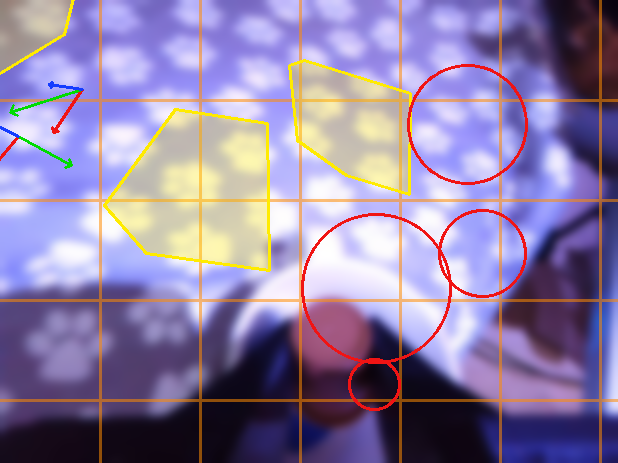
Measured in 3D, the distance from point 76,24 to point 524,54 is 330 millimeters.
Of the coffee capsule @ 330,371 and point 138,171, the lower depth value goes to the coffee capsule @ 330,371.
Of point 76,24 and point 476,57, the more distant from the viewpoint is point 476,57.
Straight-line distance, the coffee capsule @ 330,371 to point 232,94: 236 millimeters.
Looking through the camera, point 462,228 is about 295 millimeters away.
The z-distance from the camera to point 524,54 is 353 millimeters.
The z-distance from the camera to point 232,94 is 292 millimeters.
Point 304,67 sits 326 millimeters from the camera.
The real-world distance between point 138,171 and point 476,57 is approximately 296 millimeters.
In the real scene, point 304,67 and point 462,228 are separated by 164 millimeters, point to point.
